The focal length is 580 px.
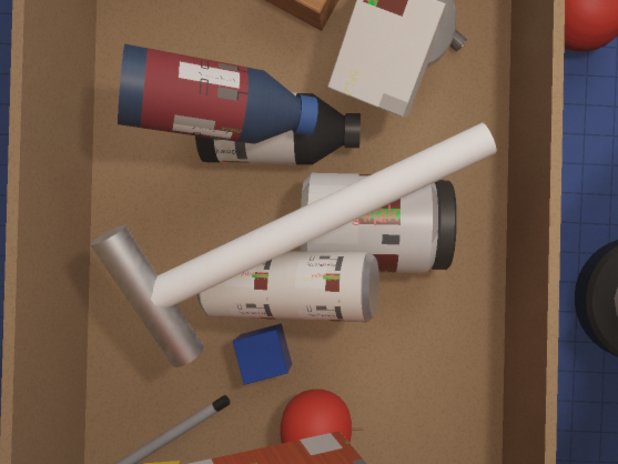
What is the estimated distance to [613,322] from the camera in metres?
0.490

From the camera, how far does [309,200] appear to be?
0.462 m

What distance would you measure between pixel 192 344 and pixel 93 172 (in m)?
0.208

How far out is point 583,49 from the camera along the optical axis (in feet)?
1.624

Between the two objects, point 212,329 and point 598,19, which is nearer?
point 598,19

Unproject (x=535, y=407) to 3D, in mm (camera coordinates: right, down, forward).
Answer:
(174, 136, 435)

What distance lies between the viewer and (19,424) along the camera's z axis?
44.7 cm

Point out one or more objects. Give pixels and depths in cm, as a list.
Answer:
- box (387, 46): 44.1 cm
- can (301, 289): 42.7 cm
- bottle (208, 98): 41.7 cm

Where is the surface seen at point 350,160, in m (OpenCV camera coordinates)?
(0.038, -0.066, 0.541)

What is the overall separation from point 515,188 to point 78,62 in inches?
15.59

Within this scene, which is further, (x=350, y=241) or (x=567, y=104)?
(x=567, y=104)

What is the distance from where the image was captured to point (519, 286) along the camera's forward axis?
48.3cm

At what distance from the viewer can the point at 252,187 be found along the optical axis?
547mm

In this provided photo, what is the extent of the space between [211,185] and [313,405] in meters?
0.218

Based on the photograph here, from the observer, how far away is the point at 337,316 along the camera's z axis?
43.0cm

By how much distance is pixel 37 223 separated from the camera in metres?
0.466

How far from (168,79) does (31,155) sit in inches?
5.05
